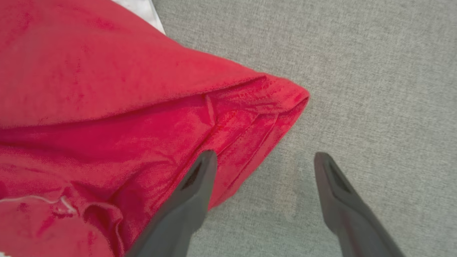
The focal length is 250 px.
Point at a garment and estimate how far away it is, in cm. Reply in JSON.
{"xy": [62, 96], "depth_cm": 12.7}
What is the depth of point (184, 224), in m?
0.075
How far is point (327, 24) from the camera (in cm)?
16.0
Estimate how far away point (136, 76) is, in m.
0.131
